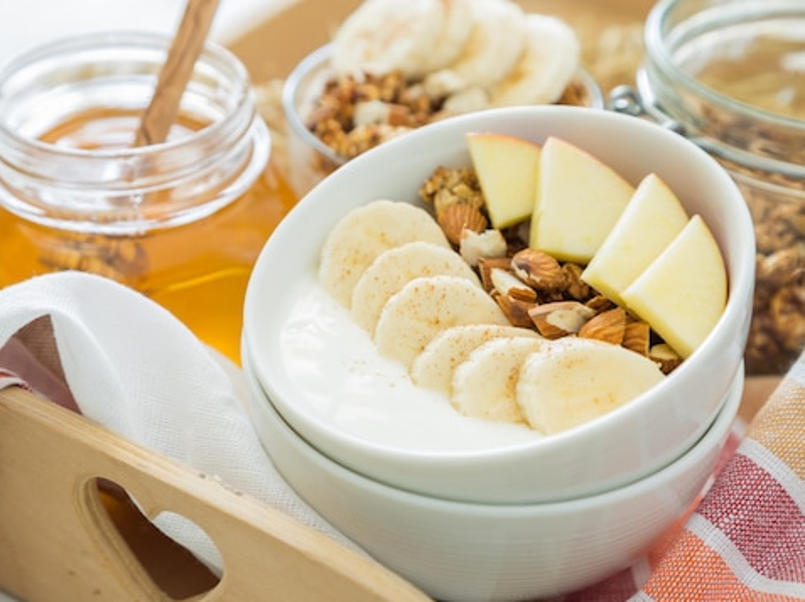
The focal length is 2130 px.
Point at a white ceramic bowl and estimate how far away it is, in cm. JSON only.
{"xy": [480, 451], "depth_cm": 51.0}
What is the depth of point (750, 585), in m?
0.54
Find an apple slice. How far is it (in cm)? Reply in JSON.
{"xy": [682, 289], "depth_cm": 53.3}
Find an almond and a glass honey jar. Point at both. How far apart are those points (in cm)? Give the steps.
Almond: pixel (561, 317), depth: about 54.0 cm
Glass honey jar: pixel (120, 184), depth: about 62.6 cm
Gap across the image: about 12.5 cm
Depth gap = 62.6 - 54.0 = 8.6 cm
Straight-line distance = sqrt(gap across the image^2 + depth gap^2) = sqrt(12.5^2 + 8.6^2) = 15.2 cm
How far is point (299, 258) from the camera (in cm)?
57.8
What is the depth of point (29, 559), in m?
0.59
